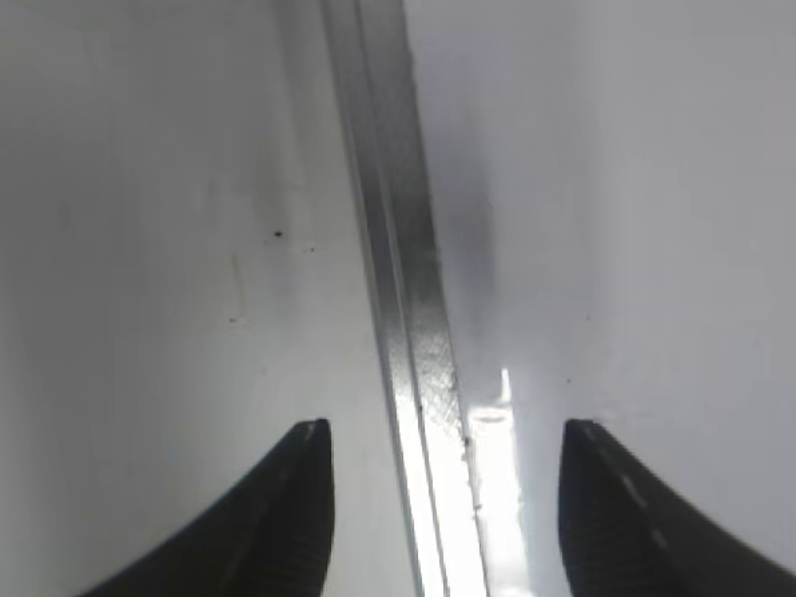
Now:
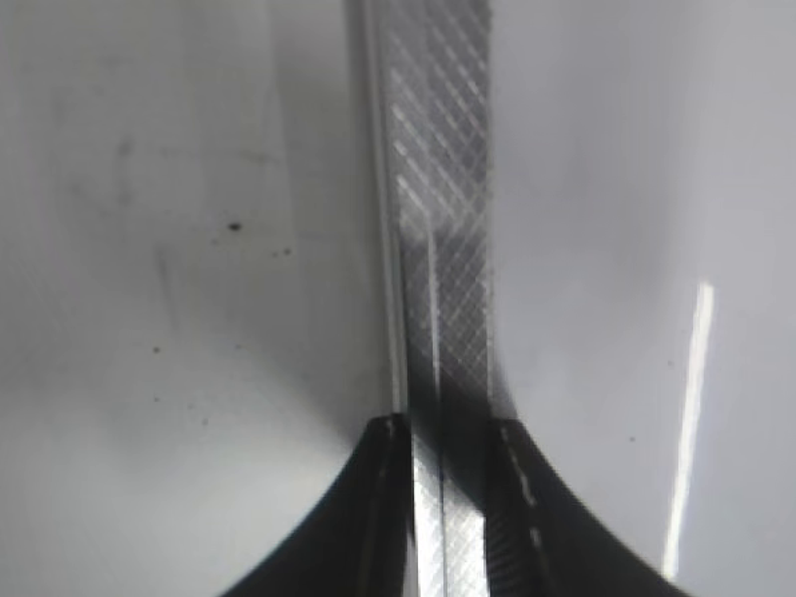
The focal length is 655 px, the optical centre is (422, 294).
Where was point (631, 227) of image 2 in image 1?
[547, 218]
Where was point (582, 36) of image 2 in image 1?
[491, 91]
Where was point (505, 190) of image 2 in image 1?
[451, 194]
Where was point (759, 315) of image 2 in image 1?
[666, 284]
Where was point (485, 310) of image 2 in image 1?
[444, 279]
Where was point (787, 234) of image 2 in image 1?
[675, 219]
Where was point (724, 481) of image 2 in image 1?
[669, 430]
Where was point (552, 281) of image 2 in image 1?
[494, 259]
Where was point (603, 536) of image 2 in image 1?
on the gripper
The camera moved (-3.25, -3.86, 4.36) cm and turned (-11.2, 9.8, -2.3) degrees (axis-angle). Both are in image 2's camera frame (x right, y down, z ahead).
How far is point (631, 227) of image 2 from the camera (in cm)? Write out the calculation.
In image 1: (547, 218)
Lens distortion: small
Without the rotation = (547, 218) rotated by (11.2, -9.8, 2.3) degrees = (442, 89)
Parallax in x = 442 - 631 = -189 px
Pixels from centre = 442 - 422 = 20 px
Depth = (focal length * move right - pixels from centre * move ahead) / parallax = (655 * (-3.25) - 20 * 4.36) / (-189) = (-2128.75 - 87.2) / (-189) = -2215.95 / (-189) = 11.7 cm
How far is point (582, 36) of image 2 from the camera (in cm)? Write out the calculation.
In image 1: (491, 91)
Lens distortion: small
Without the rotation = (491, 91) rotated by (11.2, -9.8, 2.3) degrees = (391, -58)
Parallax in x = 391 - 582 = -191 px
Pixels from centre = 391 - 422 = -31 px
Depth = (focal length * move right - pixels from centre * move ahead) / parallax = (655 * (-3.25) - (-31) * 4.36) / (-191) = (-2128.75 - (-135.16)) / (-191) = -1993.59 / (-191) = 10.4 cm
